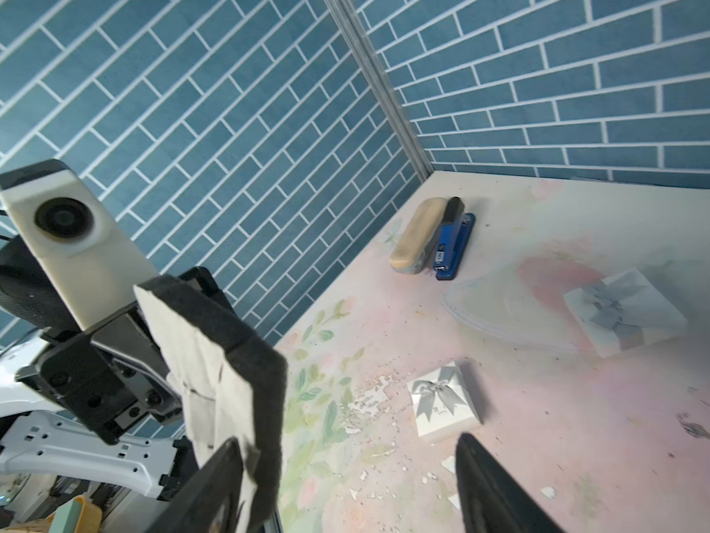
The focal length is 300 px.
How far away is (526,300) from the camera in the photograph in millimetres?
444

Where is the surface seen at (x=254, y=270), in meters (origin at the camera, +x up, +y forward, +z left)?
(-0.010, 0.724, 0.247)

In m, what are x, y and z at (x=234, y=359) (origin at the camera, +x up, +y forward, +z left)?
(-0.024, 0.081, 0.034)

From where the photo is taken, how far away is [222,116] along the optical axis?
1.988 ft

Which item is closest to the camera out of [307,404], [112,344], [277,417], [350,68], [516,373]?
[277,417]

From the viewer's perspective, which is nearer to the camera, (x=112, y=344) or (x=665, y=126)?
(x=112, y=344)

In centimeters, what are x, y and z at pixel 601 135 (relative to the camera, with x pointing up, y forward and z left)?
(18.2, 47.0, -36.6)

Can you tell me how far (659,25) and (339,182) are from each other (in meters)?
0.560

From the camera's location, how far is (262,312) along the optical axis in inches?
29.99

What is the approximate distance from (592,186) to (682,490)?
0.396 metres

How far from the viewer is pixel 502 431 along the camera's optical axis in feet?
1.172

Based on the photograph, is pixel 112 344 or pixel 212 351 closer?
pixel 212 351

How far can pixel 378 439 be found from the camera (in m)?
0.438

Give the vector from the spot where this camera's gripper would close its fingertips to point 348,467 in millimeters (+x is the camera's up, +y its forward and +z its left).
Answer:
(-225, 342, 7)

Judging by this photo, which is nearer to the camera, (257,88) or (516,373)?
(516,373)

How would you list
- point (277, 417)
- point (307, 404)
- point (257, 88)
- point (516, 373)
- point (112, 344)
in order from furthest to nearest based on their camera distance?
point (257, 88) → point (307, 404) → point (516, 373) → point (112, 344) → point (277, 417)

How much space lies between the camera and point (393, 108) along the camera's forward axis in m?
0.767

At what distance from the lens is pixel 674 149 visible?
1.369ft

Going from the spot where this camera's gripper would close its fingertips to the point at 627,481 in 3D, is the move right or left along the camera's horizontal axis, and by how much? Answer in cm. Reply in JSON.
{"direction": "right", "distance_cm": 25.2}

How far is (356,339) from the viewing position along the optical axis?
1.944ft

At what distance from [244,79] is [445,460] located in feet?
2.327

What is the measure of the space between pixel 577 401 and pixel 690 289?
0.169 m

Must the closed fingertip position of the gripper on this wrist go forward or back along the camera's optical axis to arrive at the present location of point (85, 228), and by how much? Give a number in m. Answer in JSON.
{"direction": "forward", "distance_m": 0.044}

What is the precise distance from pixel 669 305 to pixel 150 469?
2.114 ft

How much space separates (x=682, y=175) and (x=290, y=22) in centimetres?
69.8

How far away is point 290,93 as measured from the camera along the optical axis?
657mm

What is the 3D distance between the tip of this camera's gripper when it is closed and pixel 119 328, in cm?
12.7
